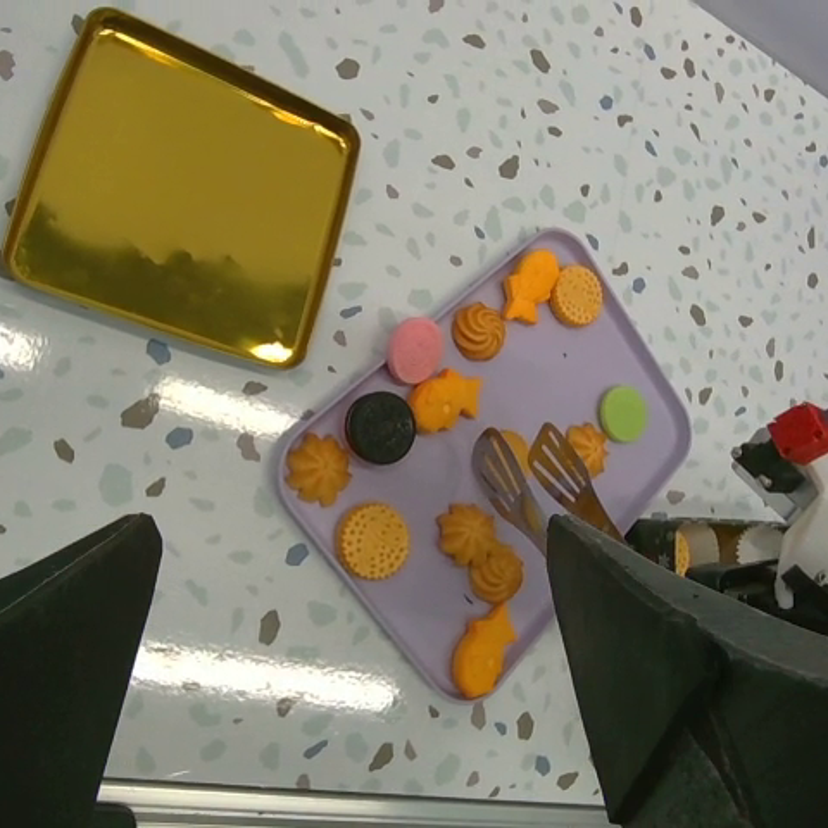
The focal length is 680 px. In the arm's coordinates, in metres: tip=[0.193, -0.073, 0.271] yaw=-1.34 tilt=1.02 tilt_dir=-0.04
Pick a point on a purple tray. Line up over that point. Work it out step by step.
Purple tray: at (420, 494)
Going straight down, the gripper lands at: (182, 512)
Offset right in the image ≈ 0.152 m
Offset up in the image ≈ 0.012 m
Image right, in the arm's axes = (cos(yaw), sin(yaw)) = (cos(-1.34), sin(-1.34)) = (0.229, -0.973)
Image up, in the arm's axes = (-sin(yaw), cos(yaw)) = (0.973, 0.229)
Move = offset right × image right + offset up × image up = 0.152 × (0.229, -0.973) + 0.012 × (0.973, 0.229) = (0.046, -0.145) m
Target = tip + move = (0.193, -0.073) + (0.046, -0.145) = (0.239, -0.218) m
Distance to move = √(0.046² + (-0.145)²) = 0.152 m
Lined up before moving (within 0.02 m)? 0.152 ≥ 0.02, so no
